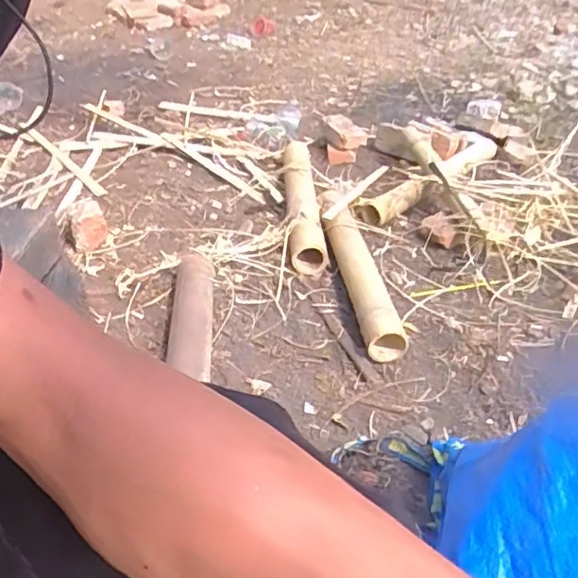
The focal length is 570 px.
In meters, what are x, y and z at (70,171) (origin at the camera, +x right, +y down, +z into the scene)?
(-0.573, -0.308, 1.490)

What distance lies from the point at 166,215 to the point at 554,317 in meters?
0.874

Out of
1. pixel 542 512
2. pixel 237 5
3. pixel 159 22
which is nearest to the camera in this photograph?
pixel 542 512

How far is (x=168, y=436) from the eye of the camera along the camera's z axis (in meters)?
0.221

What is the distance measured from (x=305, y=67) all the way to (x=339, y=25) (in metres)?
0.417

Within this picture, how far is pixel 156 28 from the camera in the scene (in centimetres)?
224.7

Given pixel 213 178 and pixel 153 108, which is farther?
pixel 153 108

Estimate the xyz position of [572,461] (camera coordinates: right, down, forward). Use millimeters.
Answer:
(214, 130, 429)

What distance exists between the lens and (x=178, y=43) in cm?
222.3

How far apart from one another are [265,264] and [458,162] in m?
0.690

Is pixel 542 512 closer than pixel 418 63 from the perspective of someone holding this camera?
Yes

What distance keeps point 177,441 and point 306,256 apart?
0.957 metres

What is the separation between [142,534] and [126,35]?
97.85 inches

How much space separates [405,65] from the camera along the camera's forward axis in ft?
6.928

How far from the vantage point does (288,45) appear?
7.381 feet

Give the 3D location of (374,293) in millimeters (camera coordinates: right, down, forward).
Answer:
(155, 8, 1028)

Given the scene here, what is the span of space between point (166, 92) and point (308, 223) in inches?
39.29

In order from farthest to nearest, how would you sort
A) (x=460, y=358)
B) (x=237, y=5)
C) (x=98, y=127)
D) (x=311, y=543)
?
(x=237, y=5) > (x=98, y=127) > (x=460, y=358) > (x=311, y=543)

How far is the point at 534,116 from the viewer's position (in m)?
1.729

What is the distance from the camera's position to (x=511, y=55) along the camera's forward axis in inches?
79.43

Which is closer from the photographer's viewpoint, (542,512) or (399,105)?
(542,512)

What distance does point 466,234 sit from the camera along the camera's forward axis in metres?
1.163

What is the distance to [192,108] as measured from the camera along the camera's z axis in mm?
1751
